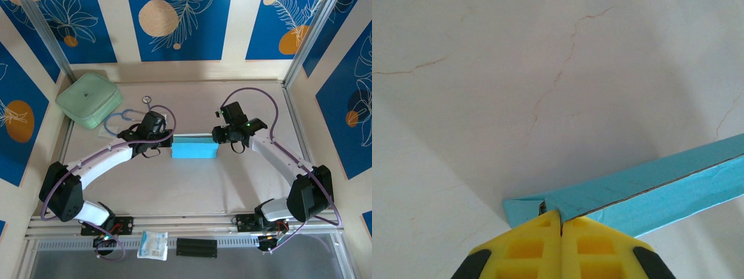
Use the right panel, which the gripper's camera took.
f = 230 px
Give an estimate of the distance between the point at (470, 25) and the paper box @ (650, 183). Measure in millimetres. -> approx. 233 millimetres
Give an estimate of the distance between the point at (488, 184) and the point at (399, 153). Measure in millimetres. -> approx. 79 millimetres
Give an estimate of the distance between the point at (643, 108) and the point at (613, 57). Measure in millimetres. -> approx. 79 millimetres
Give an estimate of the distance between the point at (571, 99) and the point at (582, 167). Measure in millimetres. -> approx. 79 millimetres
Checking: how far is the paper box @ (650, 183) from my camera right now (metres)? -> approx. 0.116 metres
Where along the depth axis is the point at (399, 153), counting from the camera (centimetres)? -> approx. 19.5 centimetres
